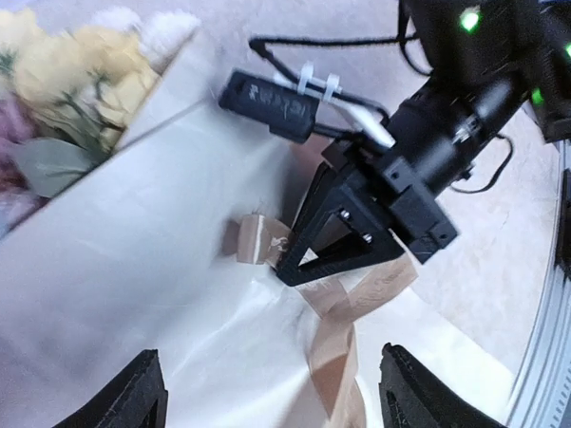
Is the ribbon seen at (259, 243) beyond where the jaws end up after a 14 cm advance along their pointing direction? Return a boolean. false
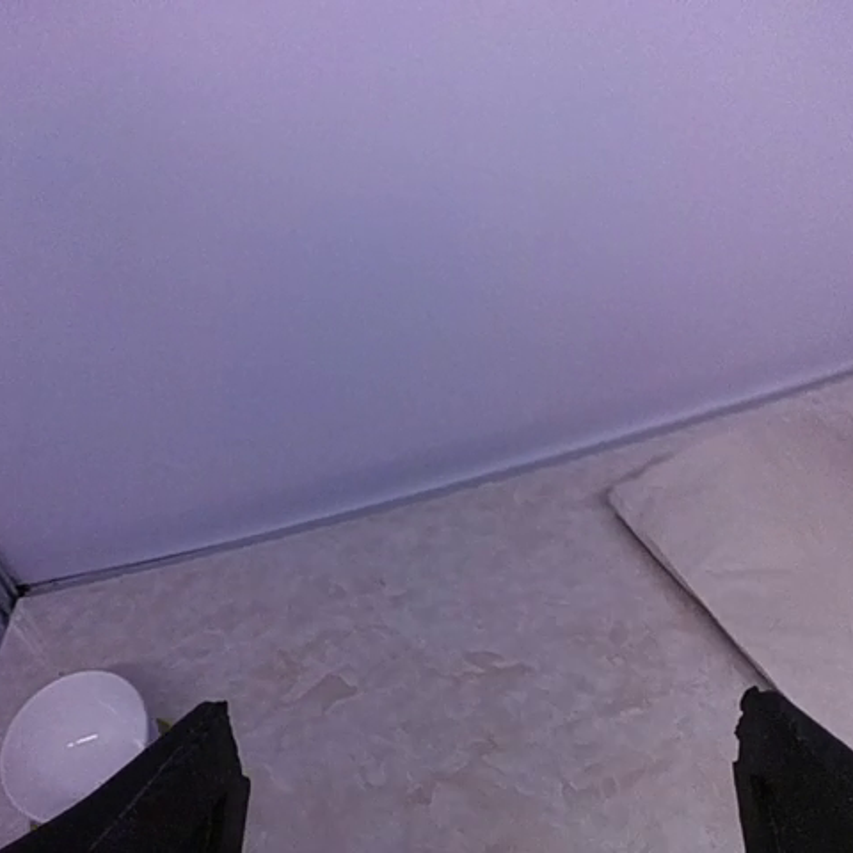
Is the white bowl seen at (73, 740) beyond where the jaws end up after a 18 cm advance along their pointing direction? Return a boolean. false
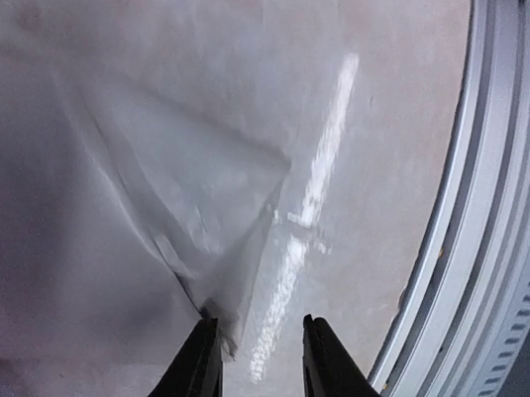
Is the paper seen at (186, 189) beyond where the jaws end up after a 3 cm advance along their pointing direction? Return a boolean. true
